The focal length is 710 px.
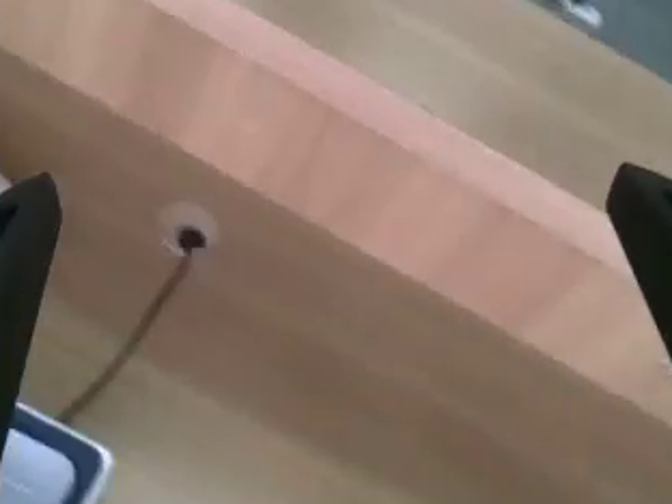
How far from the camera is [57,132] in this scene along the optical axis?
0.573 m

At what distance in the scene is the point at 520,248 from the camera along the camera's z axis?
1.877 ft

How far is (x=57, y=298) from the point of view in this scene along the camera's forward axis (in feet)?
1.603

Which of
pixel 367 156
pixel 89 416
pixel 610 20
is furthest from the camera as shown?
pixel 610 20

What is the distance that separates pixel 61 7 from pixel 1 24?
0.079 m

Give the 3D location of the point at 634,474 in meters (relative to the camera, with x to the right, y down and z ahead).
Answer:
(0.249, 0.187, 0.617)

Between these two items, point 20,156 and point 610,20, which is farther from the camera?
point 610,20

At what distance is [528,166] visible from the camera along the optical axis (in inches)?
13.50

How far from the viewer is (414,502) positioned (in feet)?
1.711

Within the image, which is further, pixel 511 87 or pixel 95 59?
pixel 95 59

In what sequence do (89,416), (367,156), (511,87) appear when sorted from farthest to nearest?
(367,156) → (89,416) → (511,87)

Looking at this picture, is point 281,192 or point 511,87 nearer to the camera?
point 511,87

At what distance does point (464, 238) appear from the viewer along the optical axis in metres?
0.583

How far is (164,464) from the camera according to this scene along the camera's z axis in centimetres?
46.2

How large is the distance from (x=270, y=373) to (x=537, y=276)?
0.759 feet

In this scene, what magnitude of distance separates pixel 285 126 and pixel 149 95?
128 millimetres

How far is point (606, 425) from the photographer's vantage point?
24.97 inches

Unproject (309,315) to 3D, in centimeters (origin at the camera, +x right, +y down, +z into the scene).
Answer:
(-2.4, 5.1, 57.3)

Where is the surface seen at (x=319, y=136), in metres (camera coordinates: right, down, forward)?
(-0.015, -0.093, 0.561)

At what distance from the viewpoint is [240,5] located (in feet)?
1.065

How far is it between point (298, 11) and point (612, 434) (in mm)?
476

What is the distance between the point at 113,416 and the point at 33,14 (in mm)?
354

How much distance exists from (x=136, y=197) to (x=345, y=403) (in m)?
0.237
